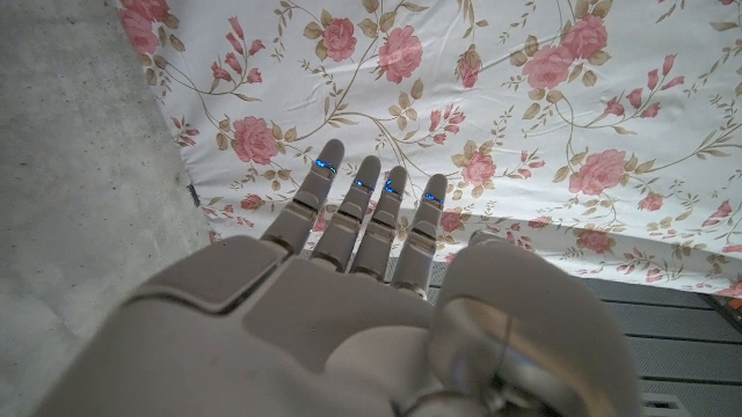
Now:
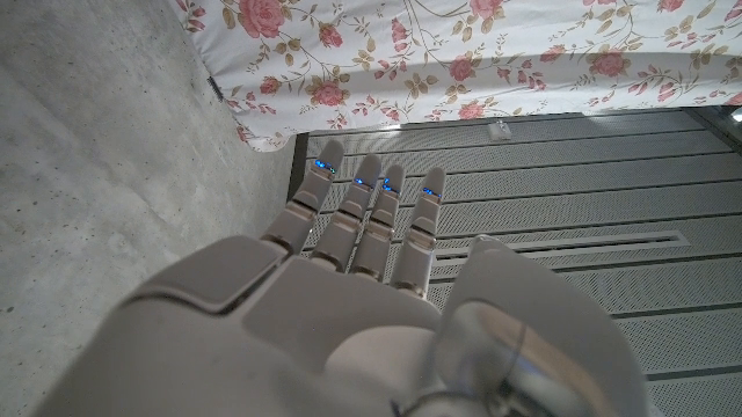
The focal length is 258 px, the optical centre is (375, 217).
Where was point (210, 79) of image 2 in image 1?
[190, 186]
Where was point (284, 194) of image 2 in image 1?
hidden
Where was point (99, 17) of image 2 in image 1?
[85, 120]
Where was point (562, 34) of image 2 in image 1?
[550, 210]
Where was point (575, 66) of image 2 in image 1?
[562, 237]
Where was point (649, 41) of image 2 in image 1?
[632, 228]
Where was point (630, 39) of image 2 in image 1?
[614, 224]
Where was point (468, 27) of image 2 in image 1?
[459, 190]
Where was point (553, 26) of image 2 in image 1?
[541, 202]
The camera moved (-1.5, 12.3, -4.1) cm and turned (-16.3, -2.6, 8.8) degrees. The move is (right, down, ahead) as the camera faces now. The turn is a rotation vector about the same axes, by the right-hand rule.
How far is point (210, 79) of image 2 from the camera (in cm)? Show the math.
In image 1: (190, 186)
Lens distortion: small, but non-square pixels can throw off triangulation
Estimated depth ≈ 54.6 cm
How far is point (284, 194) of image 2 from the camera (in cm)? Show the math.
In image 1: hidden, so can't triangulate
Estimated depth ≈ 137.8 cm
